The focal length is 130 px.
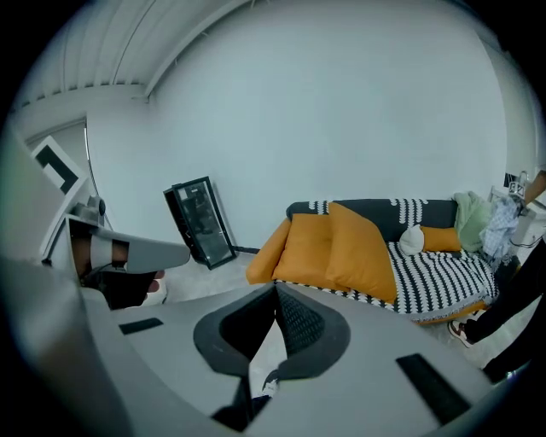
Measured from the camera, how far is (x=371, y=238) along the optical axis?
0.56 m

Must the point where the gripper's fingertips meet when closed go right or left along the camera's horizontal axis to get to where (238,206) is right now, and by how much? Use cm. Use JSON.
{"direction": "left", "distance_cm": 38.4}

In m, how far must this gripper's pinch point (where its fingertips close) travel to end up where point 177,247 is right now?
0.11

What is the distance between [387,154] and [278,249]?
96.6 cm

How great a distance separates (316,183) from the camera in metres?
0.93

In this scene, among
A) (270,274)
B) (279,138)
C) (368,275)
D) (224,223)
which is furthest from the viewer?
(224,223)

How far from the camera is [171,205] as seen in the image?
51.72 inches

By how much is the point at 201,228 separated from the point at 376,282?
153.9 centimetres

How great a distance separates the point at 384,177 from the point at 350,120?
1.479 feet

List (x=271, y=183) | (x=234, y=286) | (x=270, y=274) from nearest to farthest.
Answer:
1. (x=270, y=274)
2. (x=271, y=183)
3. (x=234, y=286)

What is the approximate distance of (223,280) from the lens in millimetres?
1312

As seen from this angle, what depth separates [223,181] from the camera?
4.134 feet

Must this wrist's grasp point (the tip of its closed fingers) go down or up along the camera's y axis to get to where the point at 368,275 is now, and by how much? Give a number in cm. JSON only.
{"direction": "down", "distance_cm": 16.2}

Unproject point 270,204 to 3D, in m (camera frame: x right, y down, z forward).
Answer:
(-0.041, -0.134, 1.168)

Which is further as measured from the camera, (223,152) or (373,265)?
(223,152)

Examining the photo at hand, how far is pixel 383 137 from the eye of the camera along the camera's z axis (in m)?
0.61

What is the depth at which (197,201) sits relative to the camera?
4.061 feet

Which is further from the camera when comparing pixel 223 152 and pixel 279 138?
pixel 223 152

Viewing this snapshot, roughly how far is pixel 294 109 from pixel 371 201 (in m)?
0.86

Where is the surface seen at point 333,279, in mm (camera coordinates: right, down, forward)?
(206, 216, 412)

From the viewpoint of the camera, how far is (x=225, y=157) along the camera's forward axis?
113.1 cm

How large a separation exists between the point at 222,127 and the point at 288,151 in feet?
2.29

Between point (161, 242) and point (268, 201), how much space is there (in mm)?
1069

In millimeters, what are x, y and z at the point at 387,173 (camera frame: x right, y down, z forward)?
(771, -312, 691)

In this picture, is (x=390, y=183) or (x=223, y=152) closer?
(x=390, y=183)

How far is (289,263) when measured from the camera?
67.2 centimetres

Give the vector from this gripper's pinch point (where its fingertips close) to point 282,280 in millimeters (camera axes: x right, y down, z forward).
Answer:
(48, 284, 560)
